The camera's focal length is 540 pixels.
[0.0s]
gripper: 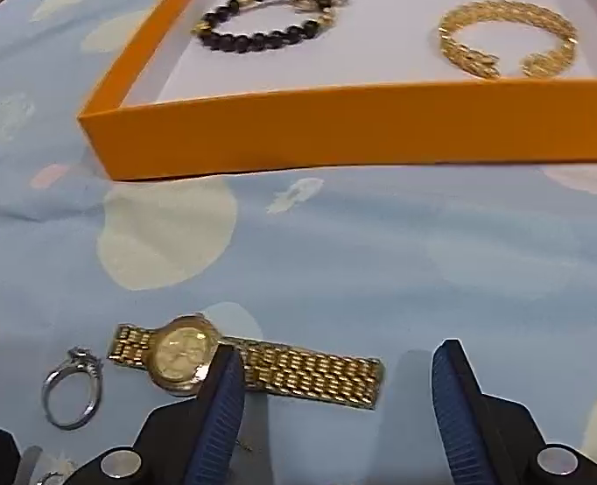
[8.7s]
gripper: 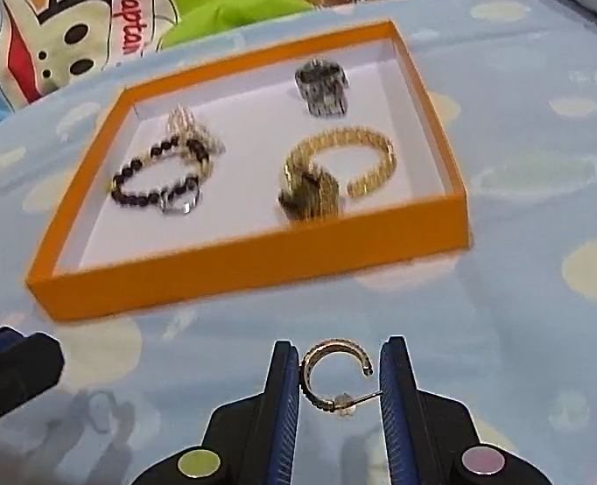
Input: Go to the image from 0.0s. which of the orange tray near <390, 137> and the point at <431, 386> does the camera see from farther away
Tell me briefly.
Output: It's the orange tray near <390, 137>.
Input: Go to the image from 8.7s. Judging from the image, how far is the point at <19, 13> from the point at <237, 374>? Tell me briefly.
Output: About 476 millimeters apart.
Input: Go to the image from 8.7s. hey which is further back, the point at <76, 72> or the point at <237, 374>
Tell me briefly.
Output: Looks like the point at <76, 72>.
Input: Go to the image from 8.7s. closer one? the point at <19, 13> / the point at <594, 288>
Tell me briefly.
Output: The point at <594, 288> is nearer the lens.
